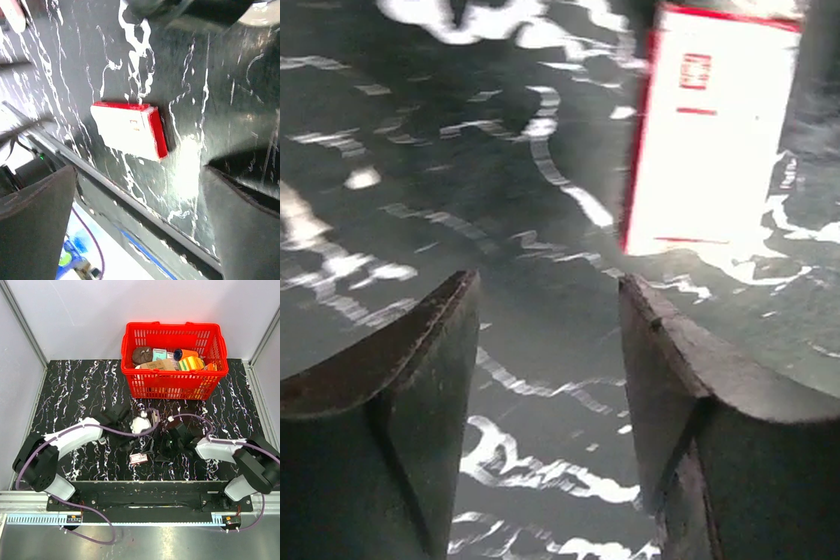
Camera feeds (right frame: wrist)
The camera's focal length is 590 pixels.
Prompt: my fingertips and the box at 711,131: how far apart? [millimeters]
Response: 68

